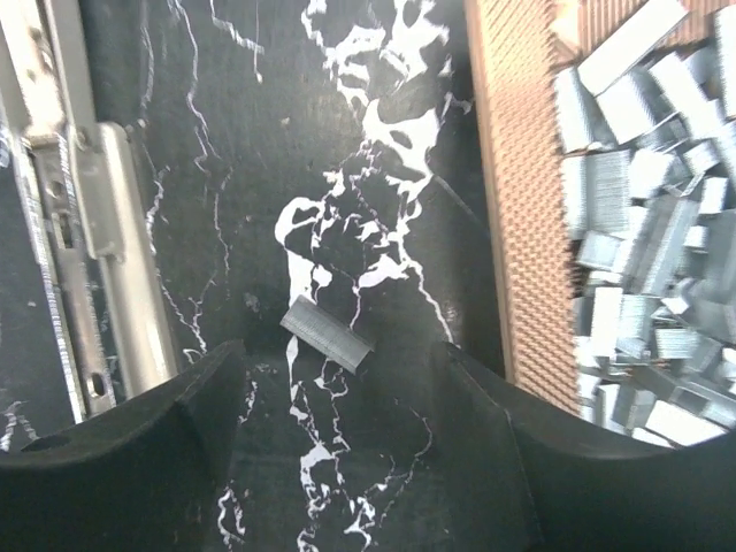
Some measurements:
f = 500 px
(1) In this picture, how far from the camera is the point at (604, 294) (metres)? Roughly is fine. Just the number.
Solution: 0.18
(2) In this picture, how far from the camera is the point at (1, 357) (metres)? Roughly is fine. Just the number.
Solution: 0.20
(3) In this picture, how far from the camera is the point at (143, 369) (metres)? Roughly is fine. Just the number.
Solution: 0.19
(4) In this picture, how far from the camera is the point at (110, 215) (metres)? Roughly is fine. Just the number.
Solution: 0.18
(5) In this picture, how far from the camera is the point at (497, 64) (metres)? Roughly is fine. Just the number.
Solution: 0.13
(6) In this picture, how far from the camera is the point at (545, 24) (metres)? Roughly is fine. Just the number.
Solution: 0.13
